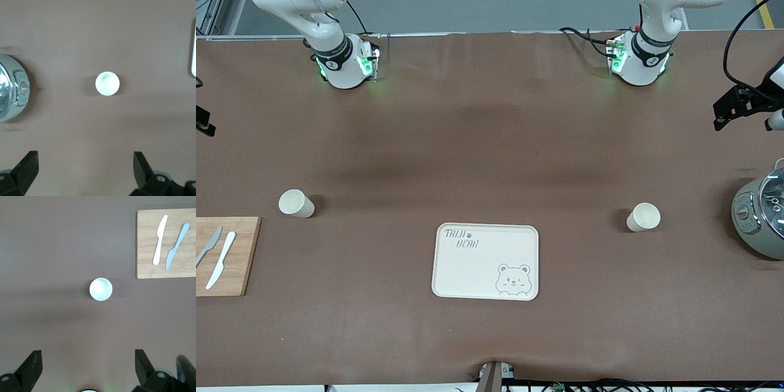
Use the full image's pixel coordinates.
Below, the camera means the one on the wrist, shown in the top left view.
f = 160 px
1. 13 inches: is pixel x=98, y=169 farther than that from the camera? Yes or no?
Yes
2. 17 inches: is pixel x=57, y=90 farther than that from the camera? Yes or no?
Yes
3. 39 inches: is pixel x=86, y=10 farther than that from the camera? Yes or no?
No
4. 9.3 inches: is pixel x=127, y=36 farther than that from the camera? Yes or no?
Yes
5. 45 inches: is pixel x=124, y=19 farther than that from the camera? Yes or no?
No
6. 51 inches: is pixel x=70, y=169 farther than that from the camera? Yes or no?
No
